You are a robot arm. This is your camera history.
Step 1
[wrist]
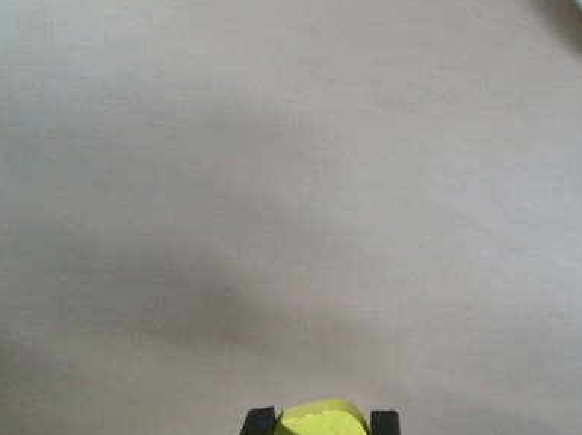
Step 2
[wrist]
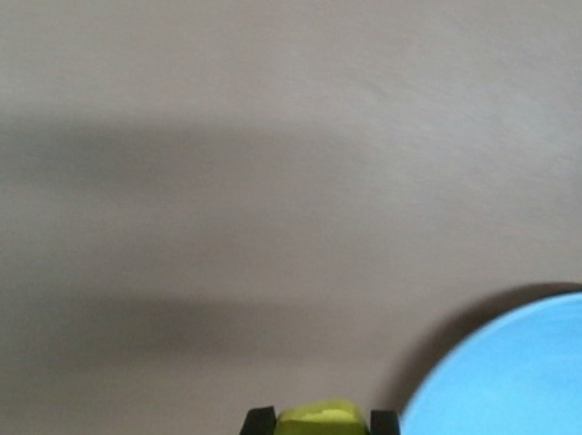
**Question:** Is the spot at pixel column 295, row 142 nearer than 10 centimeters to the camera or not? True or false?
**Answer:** False

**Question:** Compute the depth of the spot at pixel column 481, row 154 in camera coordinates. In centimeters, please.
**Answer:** 27.4

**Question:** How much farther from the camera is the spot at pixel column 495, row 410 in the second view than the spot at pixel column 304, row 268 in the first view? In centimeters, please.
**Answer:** 4.1

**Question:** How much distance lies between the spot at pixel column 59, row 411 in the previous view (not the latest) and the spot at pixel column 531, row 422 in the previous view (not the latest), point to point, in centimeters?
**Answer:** 19.8

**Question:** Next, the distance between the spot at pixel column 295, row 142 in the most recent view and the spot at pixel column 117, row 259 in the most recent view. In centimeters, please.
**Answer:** 9.9

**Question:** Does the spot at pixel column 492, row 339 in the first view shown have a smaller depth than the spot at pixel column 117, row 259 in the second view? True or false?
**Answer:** True

